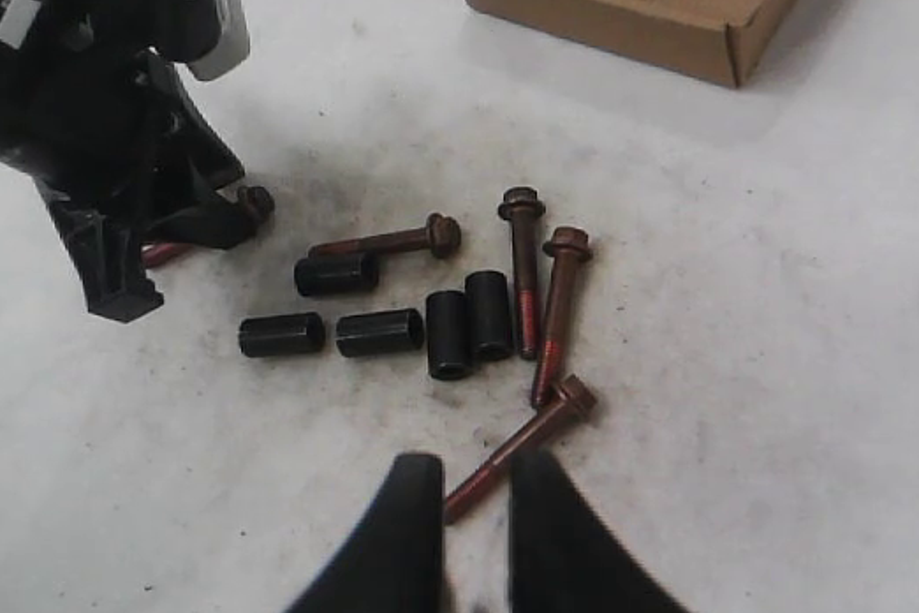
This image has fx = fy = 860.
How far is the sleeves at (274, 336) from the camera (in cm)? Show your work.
Actual size ≈ 3.8 cm
Endpoints: (238, 340), (325, 332)
Size in pixels = √((325 - 238)² + (340 - 332)²) = 87 px
Distance = focal length × actual size / size in pixels = 860 × 3.8 / 87 = 37.6 cm
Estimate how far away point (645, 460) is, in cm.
31.1
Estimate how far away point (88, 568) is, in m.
0.370
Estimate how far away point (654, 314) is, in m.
0.334
